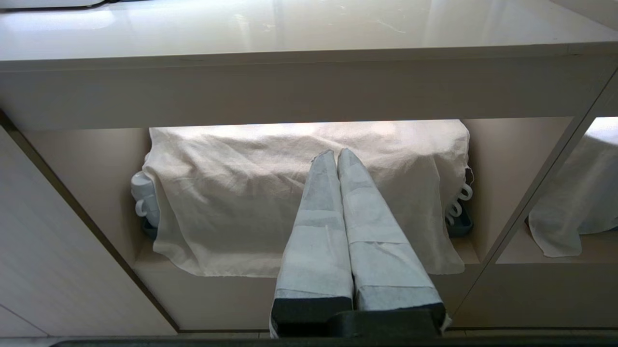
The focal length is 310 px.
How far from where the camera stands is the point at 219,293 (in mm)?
811

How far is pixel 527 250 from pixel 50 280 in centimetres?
112.8

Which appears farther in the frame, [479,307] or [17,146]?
[479,307]

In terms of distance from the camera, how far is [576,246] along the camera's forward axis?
0.72 m

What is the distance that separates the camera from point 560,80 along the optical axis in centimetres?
39.6

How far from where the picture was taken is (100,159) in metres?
0.62

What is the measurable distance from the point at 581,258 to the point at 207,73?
878 mm

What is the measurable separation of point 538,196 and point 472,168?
18.7 cm

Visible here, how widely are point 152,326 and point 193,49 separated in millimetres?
866

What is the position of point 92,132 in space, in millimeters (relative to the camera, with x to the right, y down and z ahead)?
(-419, -88, 600)

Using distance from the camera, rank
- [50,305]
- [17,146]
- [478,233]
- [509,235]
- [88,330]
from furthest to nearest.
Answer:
[88,330], [50,305], [478,233], [509,235], [17,146]

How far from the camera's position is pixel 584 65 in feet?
1.25

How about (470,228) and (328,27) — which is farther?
(470,228)

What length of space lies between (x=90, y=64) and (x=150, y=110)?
0.272 ft

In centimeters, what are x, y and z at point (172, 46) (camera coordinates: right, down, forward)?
(-17.3, -16.4, 39.1)

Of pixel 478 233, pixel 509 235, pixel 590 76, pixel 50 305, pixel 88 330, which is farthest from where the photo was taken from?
pixel 88 330

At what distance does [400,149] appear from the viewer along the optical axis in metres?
0.67

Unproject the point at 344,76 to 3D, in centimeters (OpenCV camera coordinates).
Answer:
(4.3, -12.6, 39.1)

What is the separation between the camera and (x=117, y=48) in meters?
0.39

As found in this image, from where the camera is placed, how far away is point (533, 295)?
816 mm

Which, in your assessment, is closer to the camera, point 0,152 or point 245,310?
point 0,152

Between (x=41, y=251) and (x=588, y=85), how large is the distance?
0.99 m

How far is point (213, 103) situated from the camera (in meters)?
0.42
